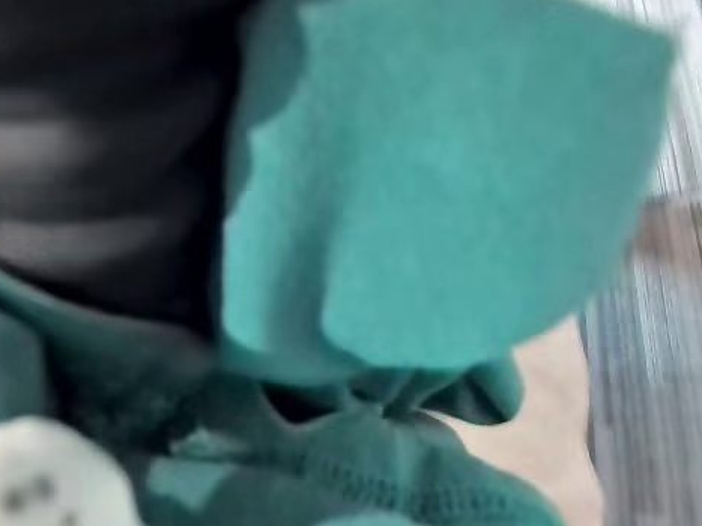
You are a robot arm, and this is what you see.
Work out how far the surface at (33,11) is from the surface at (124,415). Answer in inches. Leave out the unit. 2.6
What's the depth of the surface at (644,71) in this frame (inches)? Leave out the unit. 3.3
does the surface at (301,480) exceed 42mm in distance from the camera yes
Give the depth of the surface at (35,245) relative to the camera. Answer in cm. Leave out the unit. 7.0
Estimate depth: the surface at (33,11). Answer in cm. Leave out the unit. 6.4
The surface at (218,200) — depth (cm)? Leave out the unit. 7.6
